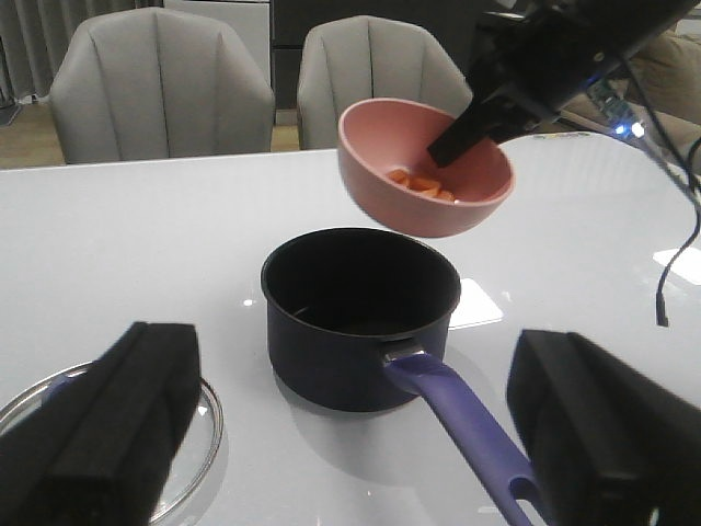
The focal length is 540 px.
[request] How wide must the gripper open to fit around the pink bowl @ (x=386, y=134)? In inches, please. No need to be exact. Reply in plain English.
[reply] In reality, the pink bowl @ (x=386, y=134) is 5 in wide.
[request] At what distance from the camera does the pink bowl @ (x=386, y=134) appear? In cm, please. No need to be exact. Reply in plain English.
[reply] Relative to the camera, the pink bowl @ (x=386, y=134) sits at a depth of 44 cm.
